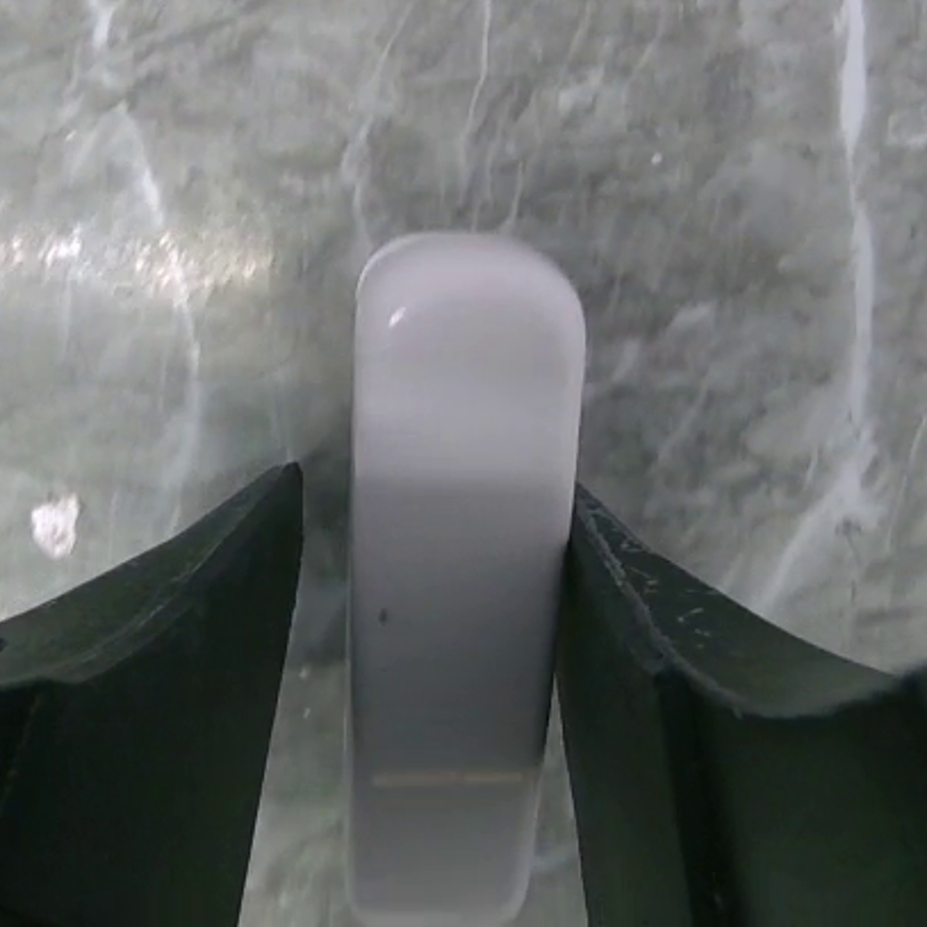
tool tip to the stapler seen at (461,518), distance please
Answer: about 38 millimeters
